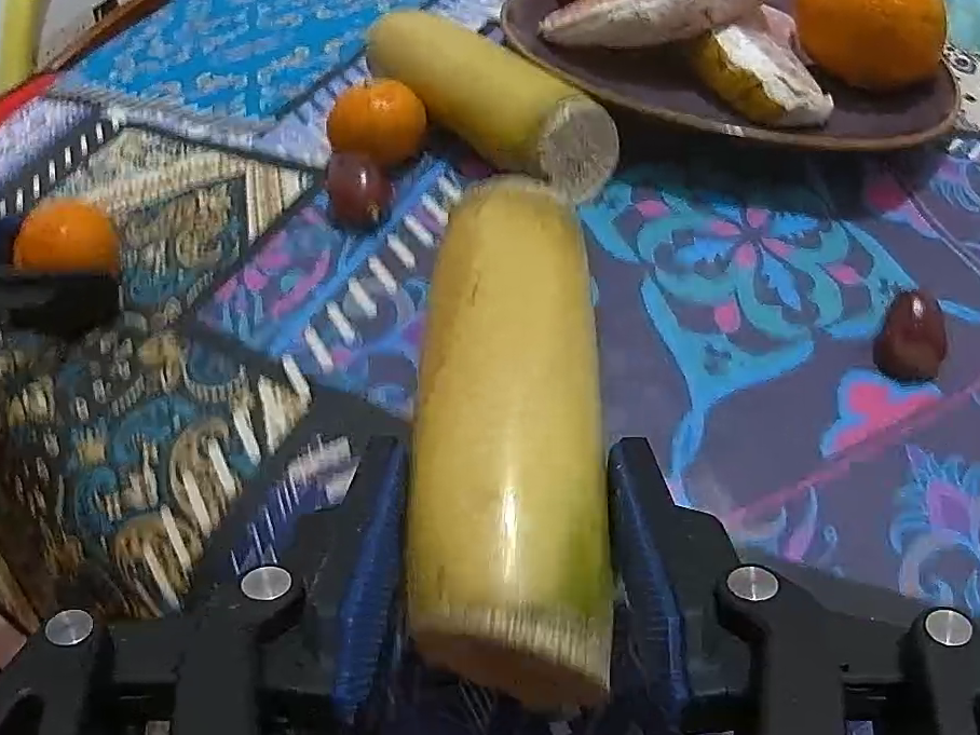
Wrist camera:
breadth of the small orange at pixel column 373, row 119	3.2 centimeters
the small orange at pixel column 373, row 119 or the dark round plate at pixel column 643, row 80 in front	The small orange
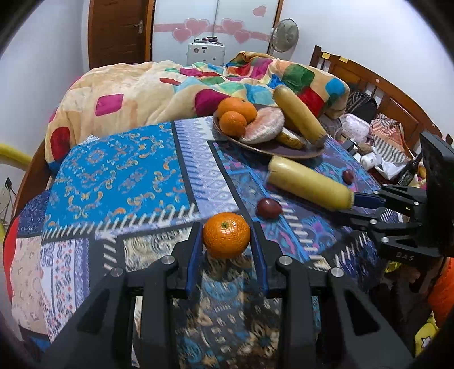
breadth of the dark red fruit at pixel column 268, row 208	2.5 centimeters
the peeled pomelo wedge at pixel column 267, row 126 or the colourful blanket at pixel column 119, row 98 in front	The peeled pomelo wedge
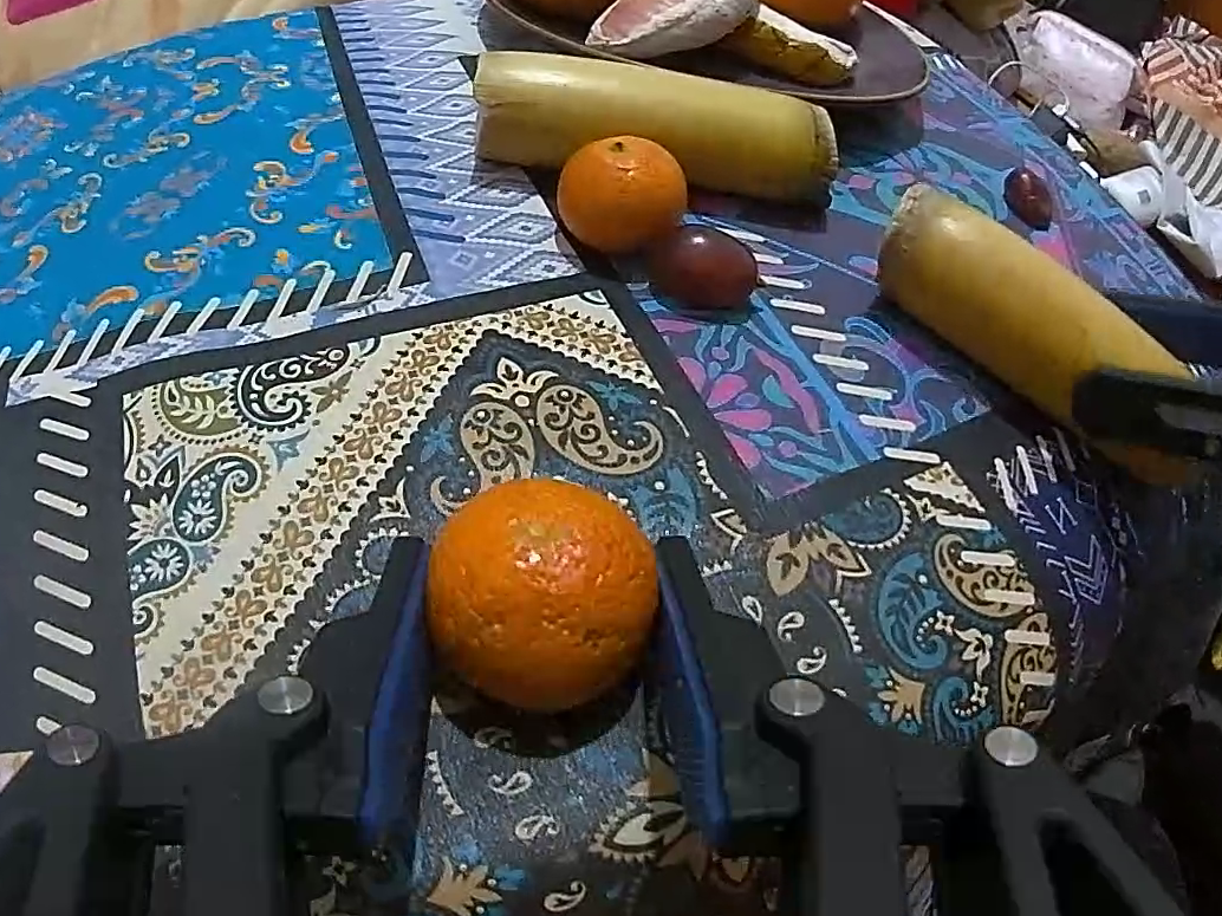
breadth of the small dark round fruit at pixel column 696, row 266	2.8 centimeters
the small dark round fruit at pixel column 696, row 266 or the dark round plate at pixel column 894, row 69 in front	The small dark round fruit
